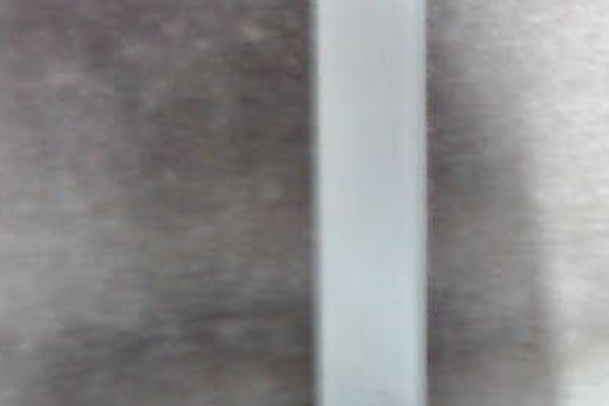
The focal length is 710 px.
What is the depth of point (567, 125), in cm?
15.2
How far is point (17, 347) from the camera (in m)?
0.12
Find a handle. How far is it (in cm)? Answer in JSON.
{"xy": [370, 238], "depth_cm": 11.8}
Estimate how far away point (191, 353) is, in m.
0.13
